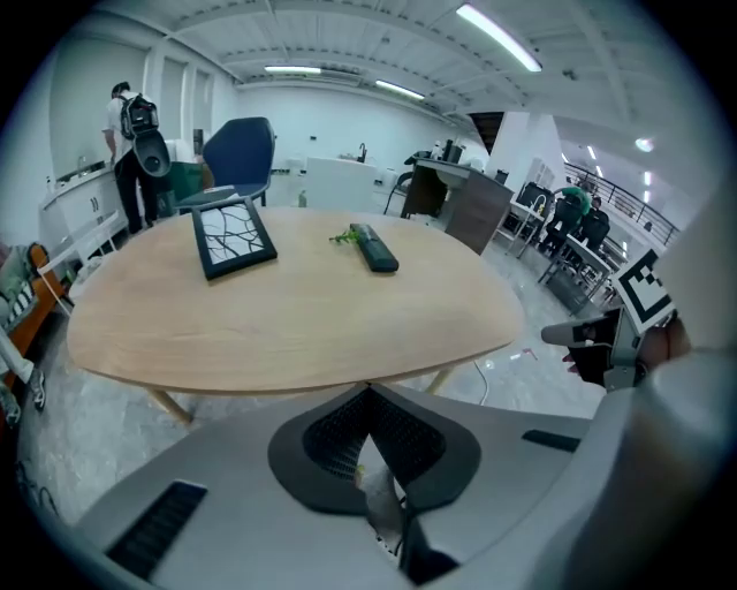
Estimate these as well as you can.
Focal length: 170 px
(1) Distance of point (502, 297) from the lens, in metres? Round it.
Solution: Close to 0.32 metres.
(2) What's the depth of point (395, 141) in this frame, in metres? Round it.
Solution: I'd estimate 3.77 metres.
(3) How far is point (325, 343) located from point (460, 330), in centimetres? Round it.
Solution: Roughly 18 centimetres in a straight line.
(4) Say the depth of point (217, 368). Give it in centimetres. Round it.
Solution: About 13 centimetres from the camera.
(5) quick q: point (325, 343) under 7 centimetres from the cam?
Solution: No.
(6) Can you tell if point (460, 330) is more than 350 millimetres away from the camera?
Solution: No.
